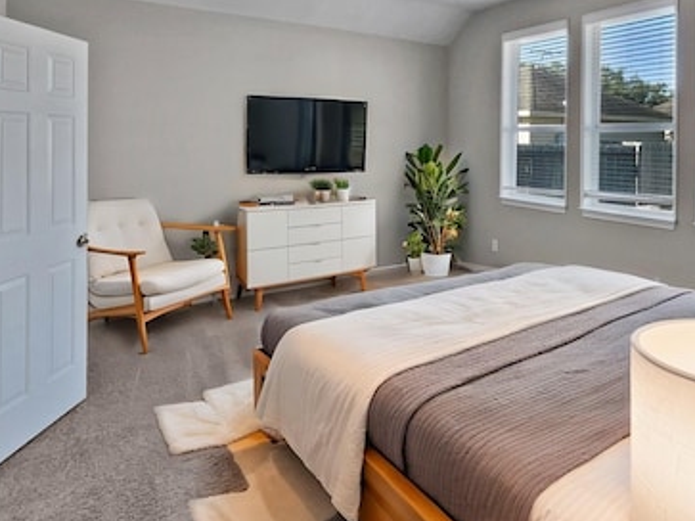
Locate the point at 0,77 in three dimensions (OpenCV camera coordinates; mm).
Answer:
(-1445, -807, 2594)

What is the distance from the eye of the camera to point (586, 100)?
4460 millimetres

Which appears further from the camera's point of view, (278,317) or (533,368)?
(278,317)

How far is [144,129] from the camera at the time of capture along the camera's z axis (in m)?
4.84

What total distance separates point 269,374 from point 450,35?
4.79 meters

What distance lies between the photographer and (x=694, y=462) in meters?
0.72

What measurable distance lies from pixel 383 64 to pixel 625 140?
107 inches

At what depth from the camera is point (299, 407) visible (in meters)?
2.19

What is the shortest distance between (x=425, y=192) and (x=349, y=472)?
4212 millimetres

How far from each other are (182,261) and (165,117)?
1229 mm

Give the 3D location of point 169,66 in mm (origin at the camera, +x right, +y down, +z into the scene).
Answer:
(-1464, -1683, 4851)

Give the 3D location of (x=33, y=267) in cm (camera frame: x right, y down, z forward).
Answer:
(-139, 0, 286)

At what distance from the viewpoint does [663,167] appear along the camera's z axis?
390cm

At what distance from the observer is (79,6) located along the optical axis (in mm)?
4511

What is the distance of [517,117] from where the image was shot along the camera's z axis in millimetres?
5303

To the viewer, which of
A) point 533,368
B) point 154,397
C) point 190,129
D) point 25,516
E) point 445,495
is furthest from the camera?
point 190,129

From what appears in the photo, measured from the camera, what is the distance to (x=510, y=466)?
1.35 metres

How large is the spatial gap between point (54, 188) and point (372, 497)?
2152 mm

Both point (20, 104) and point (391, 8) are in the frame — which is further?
point (391, 8)

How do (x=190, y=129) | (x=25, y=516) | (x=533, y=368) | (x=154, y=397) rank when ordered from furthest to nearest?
(x=190, y=129), (x=154, y=397), (x=25, y=516), (x=533, y=368)

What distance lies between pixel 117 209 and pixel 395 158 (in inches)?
108

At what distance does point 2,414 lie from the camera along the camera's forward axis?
8.95ft

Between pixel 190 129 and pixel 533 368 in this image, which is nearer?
pixel 533 368
